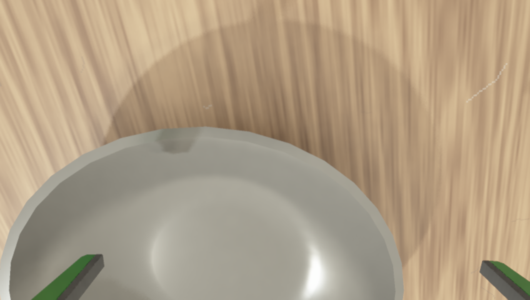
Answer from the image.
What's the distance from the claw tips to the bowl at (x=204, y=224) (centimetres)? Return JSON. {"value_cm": 5.4}
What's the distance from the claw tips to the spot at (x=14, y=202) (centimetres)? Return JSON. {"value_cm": 11.7}
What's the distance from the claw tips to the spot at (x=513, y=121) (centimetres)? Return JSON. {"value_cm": 10.7}
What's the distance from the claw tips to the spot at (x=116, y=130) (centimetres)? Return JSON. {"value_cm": 8.2}
